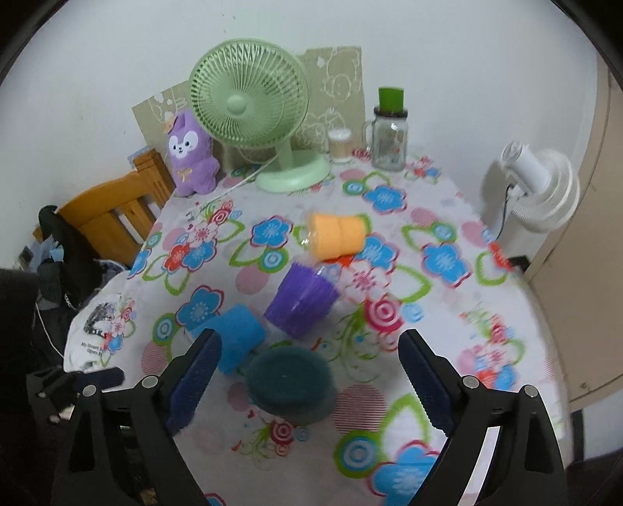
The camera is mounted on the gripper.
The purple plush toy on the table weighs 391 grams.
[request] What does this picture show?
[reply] A robot gripper reaches over a table with a patterned cloth, where several colourful cups lie in front of a green fan, a purple plush toy and a glass jar.
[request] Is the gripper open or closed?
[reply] The gripper is open.
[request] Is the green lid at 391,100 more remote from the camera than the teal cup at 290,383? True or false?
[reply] True
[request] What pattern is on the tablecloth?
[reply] Colourful flowers, leaves and circles
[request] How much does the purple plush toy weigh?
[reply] 391 grams
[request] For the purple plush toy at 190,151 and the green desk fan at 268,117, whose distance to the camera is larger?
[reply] purple plush toy
